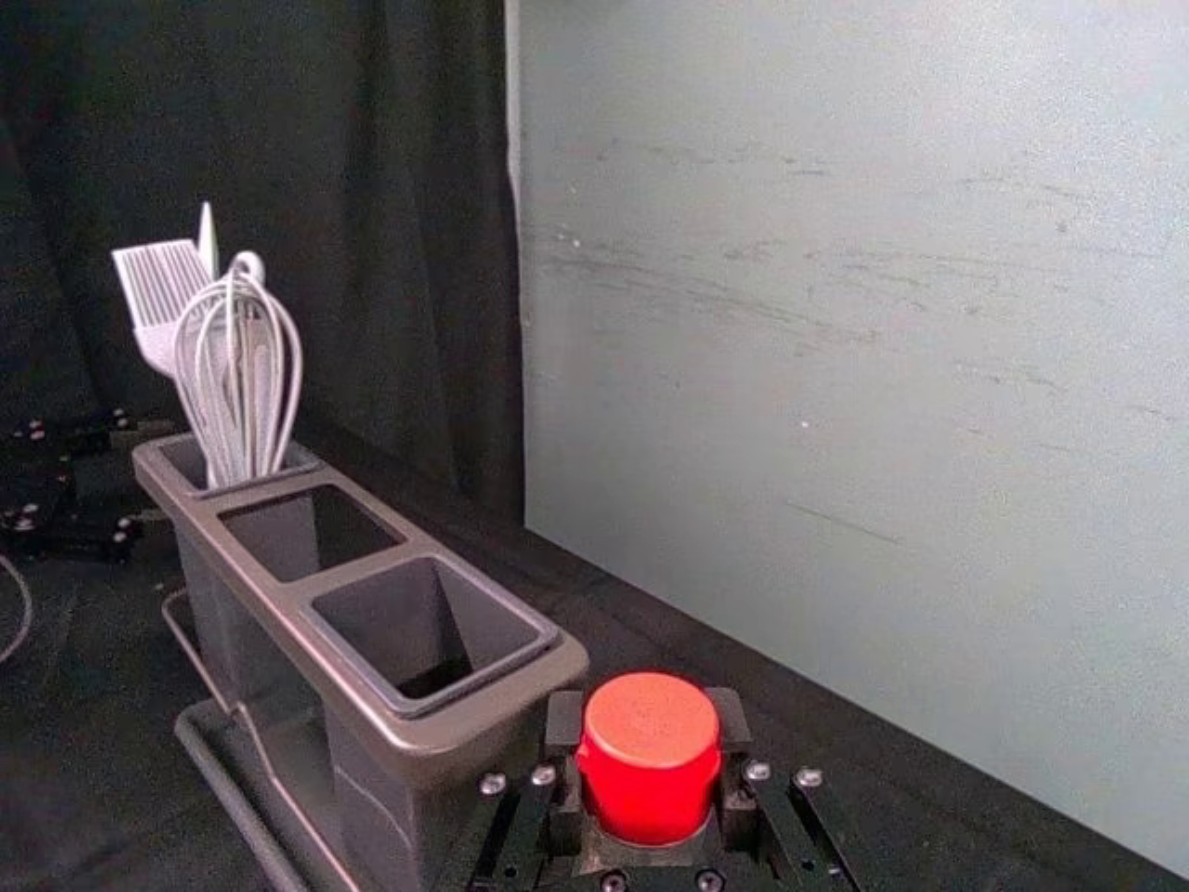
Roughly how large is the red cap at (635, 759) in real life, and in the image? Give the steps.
True span ≈ 2.7 cm
Endpoints: (578, 759), (719, 759)
Apparent span = 719 − 578 = 141 px
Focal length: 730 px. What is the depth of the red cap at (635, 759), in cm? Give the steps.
Depth = focal length × true span / apparent span = 730 × 2.7 / 141 = 14.0 cm
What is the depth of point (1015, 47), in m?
0.528
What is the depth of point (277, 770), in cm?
34.0
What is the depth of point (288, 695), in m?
0.331
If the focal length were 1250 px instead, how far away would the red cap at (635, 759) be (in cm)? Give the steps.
Depth = focal length × true span / apparent span = 1250 × 2.7 / 141 = 23.9 cm
